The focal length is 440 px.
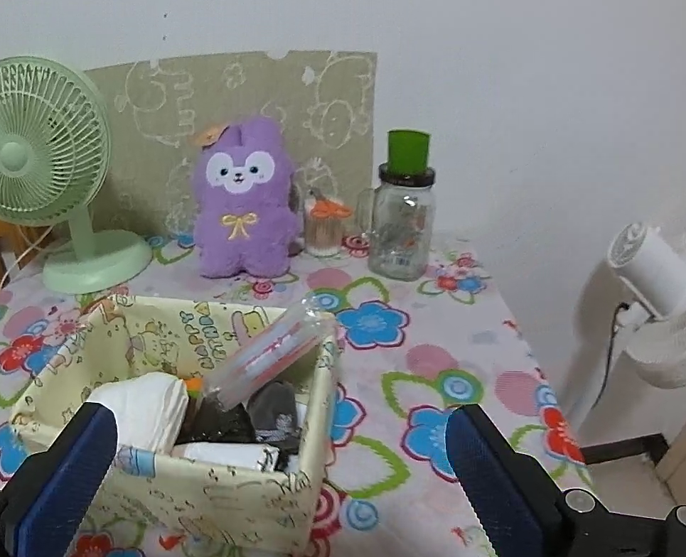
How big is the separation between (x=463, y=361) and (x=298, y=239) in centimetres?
30.6

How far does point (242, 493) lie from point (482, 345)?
0.326m

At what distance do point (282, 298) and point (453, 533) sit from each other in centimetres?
33.6

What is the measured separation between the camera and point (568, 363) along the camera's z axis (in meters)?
0.860

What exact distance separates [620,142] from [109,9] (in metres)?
0.845

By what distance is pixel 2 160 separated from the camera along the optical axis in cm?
35.7

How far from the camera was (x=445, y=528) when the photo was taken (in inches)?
10.66

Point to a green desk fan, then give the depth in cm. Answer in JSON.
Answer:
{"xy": [28, 157], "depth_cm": 37.0}

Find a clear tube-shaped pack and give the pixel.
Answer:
(277, 345)

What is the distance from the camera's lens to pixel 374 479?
1.009 feet

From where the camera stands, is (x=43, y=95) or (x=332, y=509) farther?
(x=43, y=95)

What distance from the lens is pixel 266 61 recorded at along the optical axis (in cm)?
55.4

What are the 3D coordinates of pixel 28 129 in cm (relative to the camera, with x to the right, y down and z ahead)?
(-32.6, -16.4, 35.7)

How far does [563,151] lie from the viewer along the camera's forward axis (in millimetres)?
636

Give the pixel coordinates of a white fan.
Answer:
(668, 299)

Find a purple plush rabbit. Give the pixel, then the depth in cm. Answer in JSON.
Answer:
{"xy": [242, 207], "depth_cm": 53.1}

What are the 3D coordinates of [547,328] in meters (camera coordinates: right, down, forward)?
(0.414, 0.097, 0.809)

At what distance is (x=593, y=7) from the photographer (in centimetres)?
51.5

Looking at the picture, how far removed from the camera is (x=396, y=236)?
540 mm

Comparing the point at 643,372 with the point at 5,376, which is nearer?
the point at 5,376

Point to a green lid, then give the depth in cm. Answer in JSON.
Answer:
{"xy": [408, 152], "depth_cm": 49.7}

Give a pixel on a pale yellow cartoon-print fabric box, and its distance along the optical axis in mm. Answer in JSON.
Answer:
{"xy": [213, 494], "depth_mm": 208}

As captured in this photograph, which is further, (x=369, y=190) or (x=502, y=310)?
(x=369, y=190)
